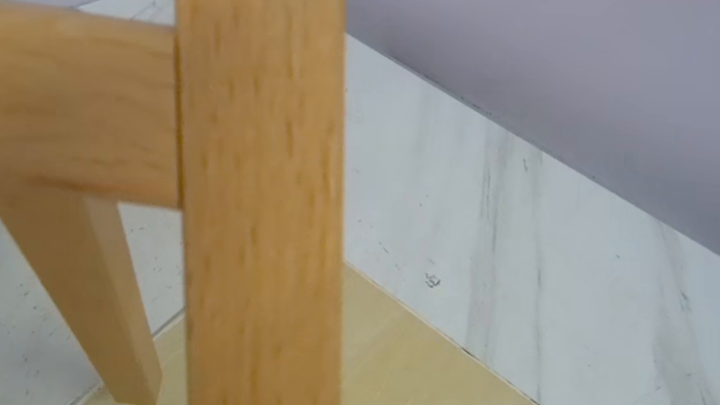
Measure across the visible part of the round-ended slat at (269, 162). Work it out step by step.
Actual span ≈ 1.8 cm
Edge pixels: (177, 164), (343, 161)
Apparent span = √((343 − 177)² + (164 − 161)²) = 166 px
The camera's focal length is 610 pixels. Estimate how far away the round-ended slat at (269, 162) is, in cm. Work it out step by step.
Depth = focal length × actual span ÷ apparent span = 610 × 1.8 ÷ 166 = 6.6 cm
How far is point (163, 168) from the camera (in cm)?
6.8
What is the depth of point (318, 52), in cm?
6.6
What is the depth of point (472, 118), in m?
0.552
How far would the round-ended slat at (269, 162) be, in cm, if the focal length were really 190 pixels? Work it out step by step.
Depth = focal length × actual span ÷ apparent span = 190 × 1.8 ÷ 166 = 2.1 cm
